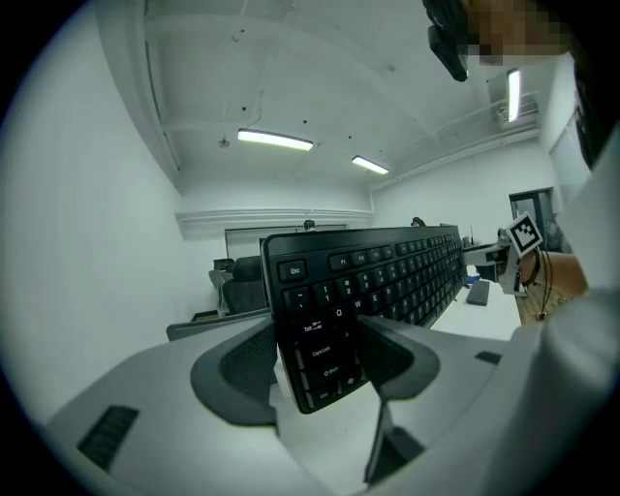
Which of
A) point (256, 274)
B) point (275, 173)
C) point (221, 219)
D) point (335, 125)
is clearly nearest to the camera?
point (256, 274)

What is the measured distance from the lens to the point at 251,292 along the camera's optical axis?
980 mm

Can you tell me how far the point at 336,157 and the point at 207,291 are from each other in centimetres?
436.7

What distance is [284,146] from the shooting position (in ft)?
8.848

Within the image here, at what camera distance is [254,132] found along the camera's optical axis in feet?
5.533

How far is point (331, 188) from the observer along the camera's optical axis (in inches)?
159.33

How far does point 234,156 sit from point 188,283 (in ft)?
9.313

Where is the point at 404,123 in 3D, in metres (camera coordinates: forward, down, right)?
(2.226, -2.629, 1.918)

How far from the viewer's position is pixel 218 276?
1.830 meters

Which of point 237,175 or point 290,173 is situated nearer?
point 237,175

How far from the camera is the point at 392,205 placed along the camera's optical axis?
13.214 ft

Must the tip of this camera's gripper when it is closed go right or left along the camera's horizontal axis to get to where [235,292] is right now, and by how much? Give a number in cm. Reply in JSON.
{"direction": "left", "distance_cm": 54.5}

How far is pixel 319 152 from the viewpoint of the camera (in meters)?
3.060

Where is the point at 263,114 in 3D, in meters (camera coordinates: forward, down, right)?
(1.893, -2.252, -0.845)

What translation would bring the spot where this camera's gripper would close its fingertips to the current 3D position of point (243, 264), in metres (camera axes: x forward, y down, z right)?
(0.919, 0.072, -0.526)

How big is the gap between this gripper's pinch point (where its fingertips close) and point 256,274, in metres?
1.047

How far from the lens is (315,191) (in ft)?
12.431

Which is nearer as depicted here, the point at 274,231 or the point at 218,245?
the point at 218,245

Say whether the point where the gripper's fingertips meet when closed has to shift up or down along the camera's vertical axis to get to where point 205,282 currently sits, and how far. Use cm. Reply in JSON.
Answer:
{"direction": "down", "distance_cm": 69.0}

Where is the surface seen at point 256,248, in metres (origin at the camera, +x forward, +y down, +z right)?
(3.414, 0.008, -1.377)

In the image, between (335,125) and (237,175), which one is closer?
(335,125)

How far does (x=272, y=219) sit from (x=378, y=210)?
10.880 ft

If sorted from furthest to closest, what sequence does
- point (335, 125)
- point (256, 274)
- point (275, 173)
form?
point (275, 173)
point (335, 125)
point (256, 274)

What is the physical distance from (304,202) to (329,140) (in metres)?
1.571

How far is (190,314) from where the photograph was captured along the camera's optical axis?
7.638ft

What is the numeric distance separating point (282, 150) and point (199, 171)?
1879 mm

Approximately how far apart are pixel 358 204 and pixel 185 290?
5058mm
